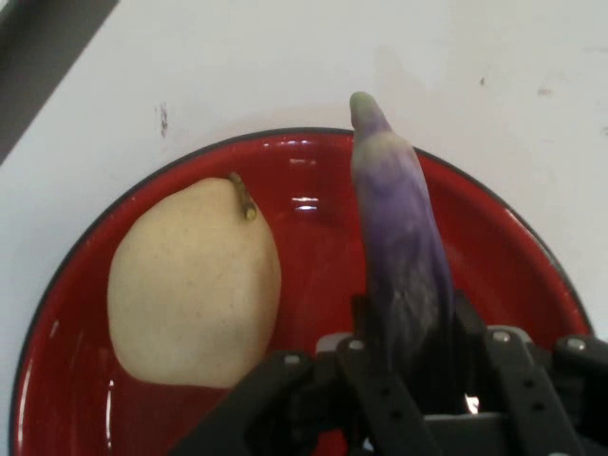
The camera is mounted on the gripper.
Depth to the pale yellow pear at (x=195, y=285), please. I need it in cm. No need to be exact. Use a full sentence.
The distance between the camera and the pale yellow pear at (x=195, y=285) comes out to 22 cm.
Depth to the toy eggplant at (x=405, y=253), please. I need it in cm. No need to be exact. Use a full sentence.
The distance between the camera and the toy eggplant at (x=405, y=253) comes out to 16 cm.
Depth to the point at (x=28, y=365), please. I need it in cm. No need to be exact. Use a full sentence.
The distance between the camera and the point at (x=28, y=365) comes out to 25 cm.
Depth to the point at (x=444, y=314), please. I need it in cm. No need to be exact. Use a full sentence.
The distance between the camera and the point at (x=444, y=314) comes out to 16 cm.
